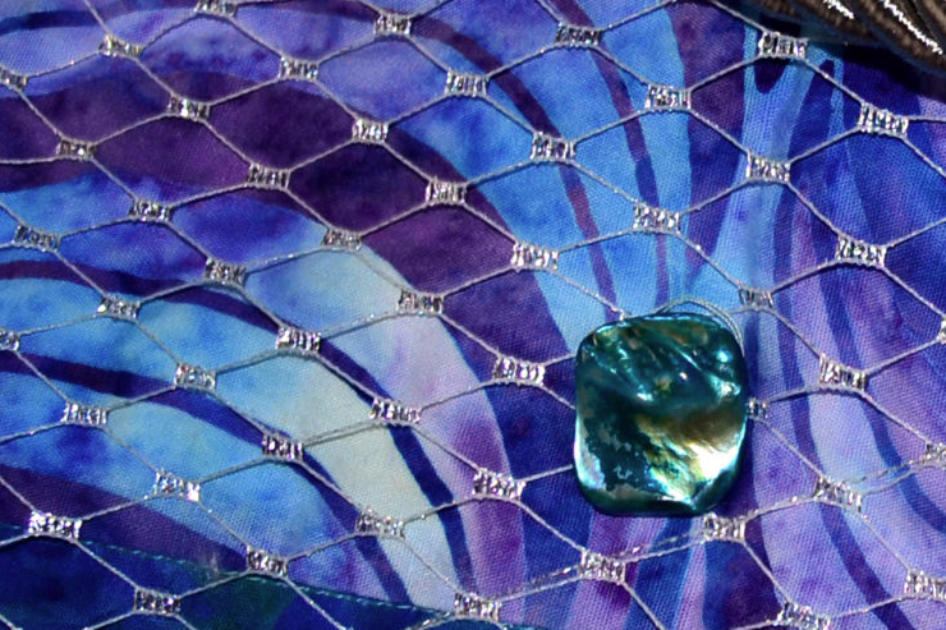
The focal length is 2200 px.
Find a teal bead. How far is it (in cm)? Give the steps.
Location: (659, 414)
Edges: (643, 513), (675, 315)
Span in pixels = sqrt((675 - 643)^2 + (513 - 315)^2) = 201 px
Real span: about 1.7 cm
Distance = focal length * real span / span in pixels = 2200 * 1.7 / 201 = 18.6 cm
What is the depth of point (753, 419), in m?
0.194
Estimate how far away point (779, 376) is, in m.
0.195
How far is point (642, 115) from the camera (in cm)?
20.1
